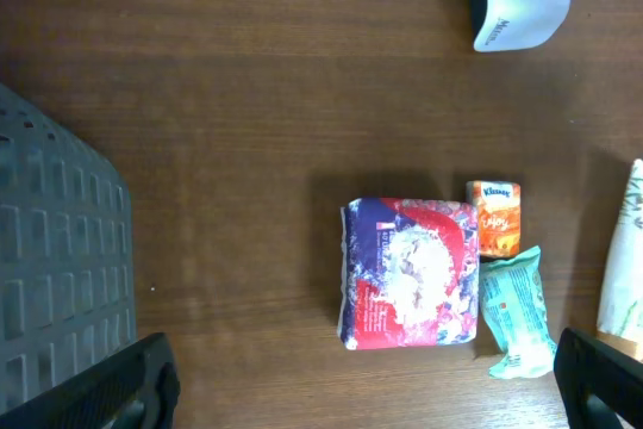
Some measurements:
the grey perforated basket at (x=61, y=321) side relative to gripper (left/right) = left
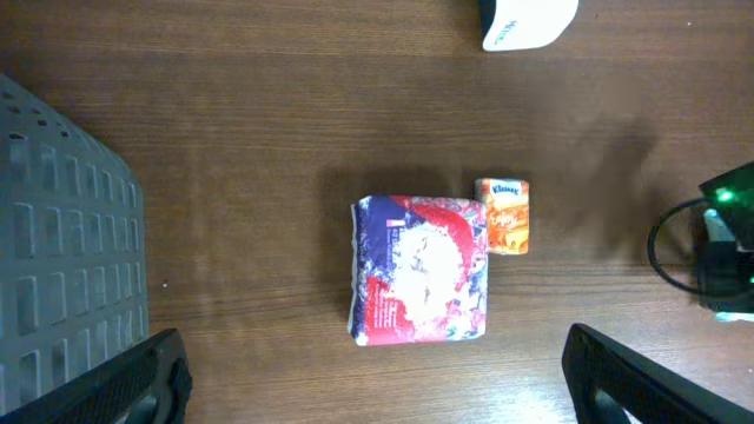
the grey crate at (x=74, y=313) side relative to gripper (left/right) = left
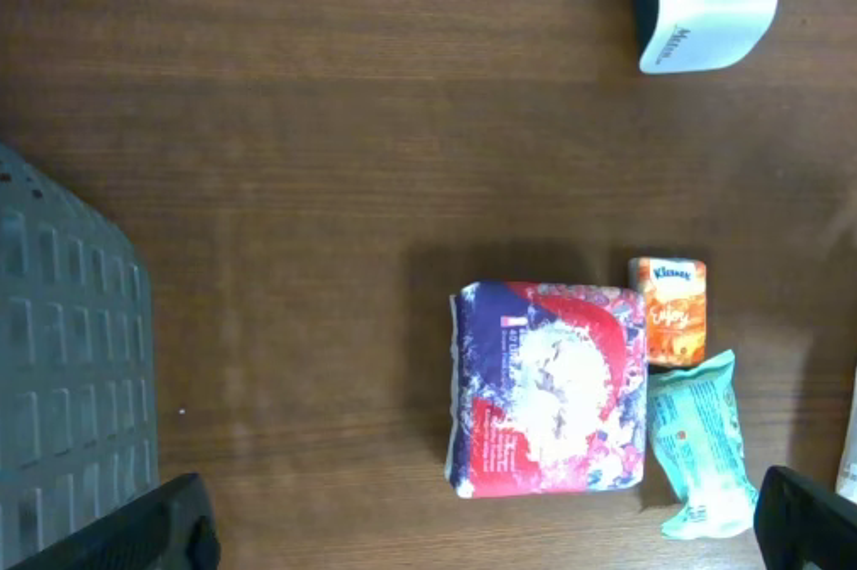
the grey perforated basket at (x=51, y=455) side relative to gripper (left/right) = left
